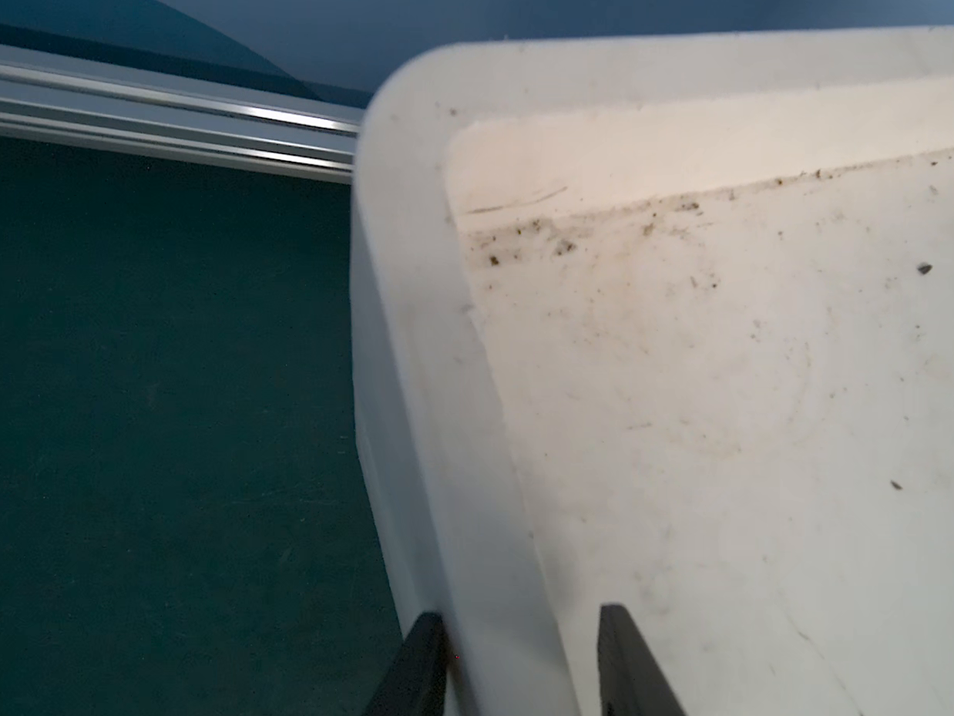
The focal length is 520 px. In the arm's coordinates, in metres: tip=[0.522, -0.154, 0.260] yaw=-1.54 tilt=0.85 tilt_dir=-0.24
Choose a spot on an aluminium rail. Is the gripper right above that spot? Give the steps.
Aluminium rail: pixel (72, 116)
Where the gripper would land: (526, 604)
Offset right in the image ≈ -0.187 m
Offset up in the image ≈ 0.190 m
Image right, in the arm's axes = (cos(yaw), sin(yaw)) = (cos(-1.54), sin(-1.54)) = (0.031, -1.000)
Image up, in the arm's axes = (-sin(yaw), cos(yaw)) = (1.000, 0.031)
Move = offset right × image right + offset up × image up = -0.187 × (0.031, -1.000) + 0.190 × (1.000, 0.031) = (0.184, 0.193) m
Target = tip + move = (0.522, -0.154) + (0.184, 0.193) = (0.706, 0.039) m
Length of the move = √(0.184² + 0.193²) = 0.267 m
Lined up (within 0.02 m)? 0.267 ≥ 0.02, so no
